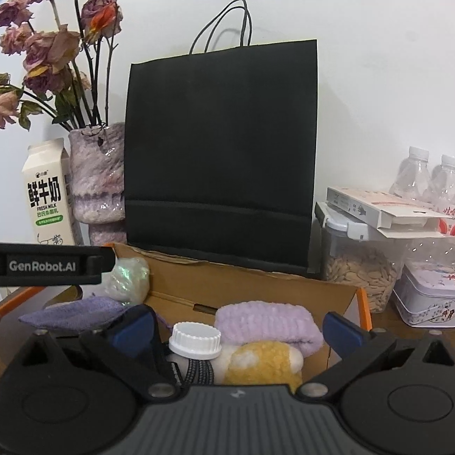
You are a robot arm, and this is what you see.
gripper aperture needed for the white ribbed cap at (192, 340)? -> approximately 1.5 in
